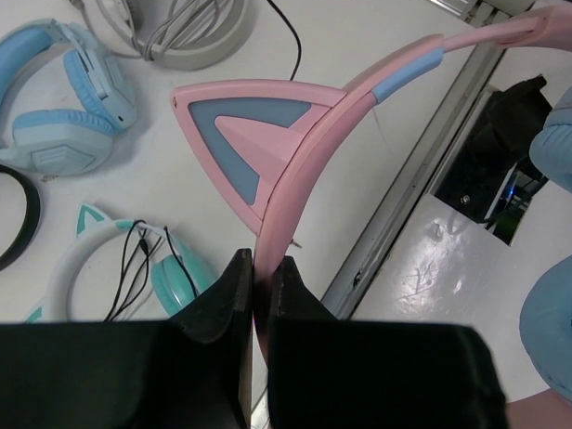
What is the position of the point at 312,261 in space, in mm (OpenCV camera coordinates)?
(34, 60, 468)

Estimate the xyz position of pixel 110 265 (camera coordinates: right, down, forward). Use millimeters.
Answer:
(-220, 63, 452)

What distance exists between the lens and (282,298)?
0.095 m

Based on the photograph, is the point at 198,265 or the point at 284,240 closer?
the point at 284,240

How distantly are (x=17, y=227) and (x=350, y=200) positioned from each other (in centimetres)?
43.4

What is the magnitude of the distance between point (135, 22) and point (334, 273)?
0.439 m

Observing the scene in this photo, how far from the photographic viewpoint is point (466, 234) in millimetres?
481

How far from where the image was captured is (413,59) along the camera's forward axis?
4.46 inches

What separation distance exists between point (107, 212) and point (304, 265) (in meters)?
0.265

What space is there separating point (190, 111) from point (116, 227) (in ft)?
1.181

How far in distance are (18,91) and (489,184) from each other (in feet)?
2.193

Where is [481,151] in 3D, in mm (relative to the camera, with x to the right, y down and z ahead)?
(261, -84, 488)

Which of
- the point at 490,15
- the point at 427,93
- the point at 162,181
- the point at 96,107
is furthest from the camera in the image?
the point at 490,15

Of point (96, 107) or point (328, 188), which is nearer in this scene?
point (96, 107)

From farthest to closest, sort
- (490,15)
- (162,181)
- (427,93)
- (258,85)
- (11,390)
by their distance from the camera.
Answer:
1. (490,15)
2. (427,93)
3. (162,181)
4. (258,85)
5. (11,390)

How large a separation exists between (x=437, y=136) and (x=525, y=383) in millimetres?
336

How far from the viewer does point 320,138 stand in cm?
11.8

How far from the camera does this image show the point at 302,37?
0.556 m

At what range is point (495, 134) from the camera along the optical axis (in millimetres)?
448

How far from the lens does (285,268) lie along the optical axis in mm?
122

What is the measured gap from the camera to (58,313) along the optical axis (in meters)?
0.418

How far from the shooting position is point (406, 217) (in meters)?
0.492

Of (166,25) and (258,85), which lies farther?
(166,25)
